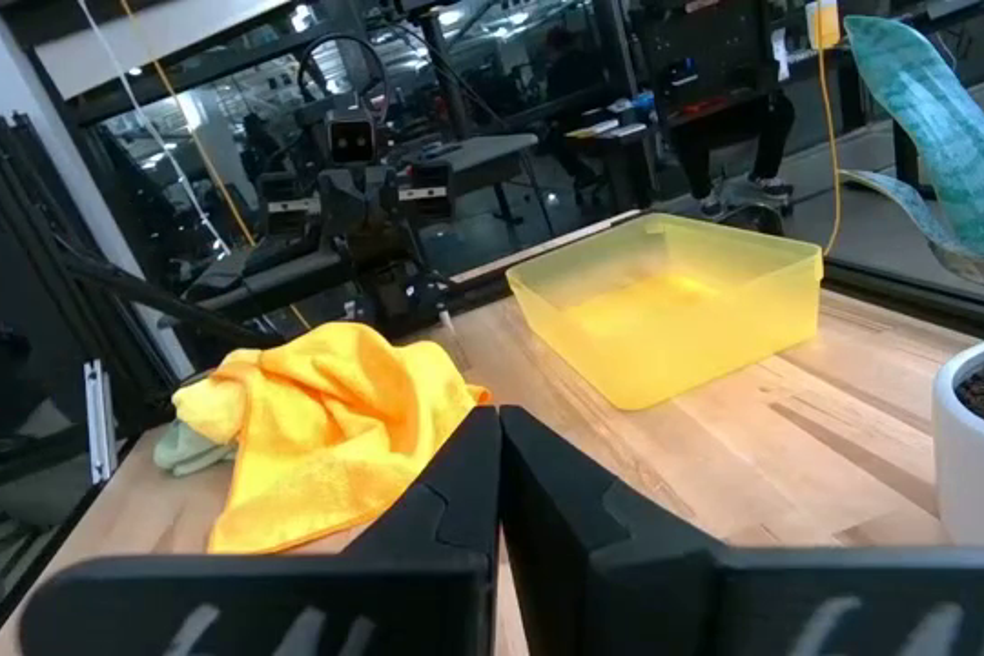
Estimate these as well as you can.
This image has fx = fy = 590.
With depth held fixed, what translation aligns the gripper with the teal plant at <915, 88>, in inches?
right 7.1 inches and up 2.5 inches

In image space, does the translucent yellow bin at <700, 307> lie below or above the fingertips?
above

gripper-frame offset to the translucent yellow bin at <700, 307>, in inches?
right 6.9 inches, down 3.1 inches and forward 12.4 inches

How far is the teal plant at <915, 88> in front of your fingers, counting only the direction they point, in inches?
6.4 inches

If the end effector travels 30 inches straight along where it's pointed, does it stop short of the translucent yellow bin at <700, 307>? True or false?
false

